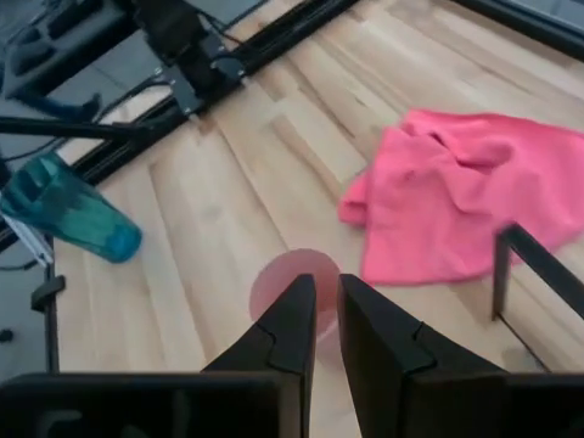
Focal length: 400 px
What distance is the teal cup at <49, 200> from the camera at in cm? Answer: ~45.5 centimetres.
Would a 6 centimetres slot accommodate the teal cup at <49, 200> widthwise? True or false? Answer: False.
